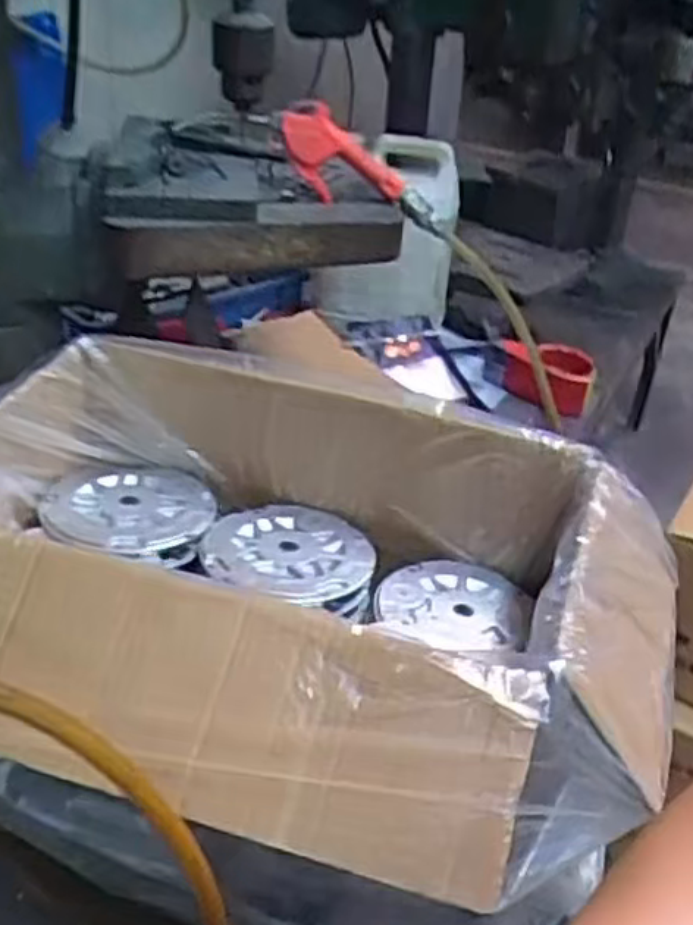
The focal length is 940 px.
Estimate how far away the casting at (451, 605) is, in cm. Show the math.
Opposite edges: (372, 598), (530, 615)
Real size ≈ 12.8 cm
Size in the image = sqrt((530 - 372)^2 + (615 - 598)^2) = 159 px
Distance from the camera = focal length * real size / size in the image = 940 * 12.8 / 159 = 75.7 cm
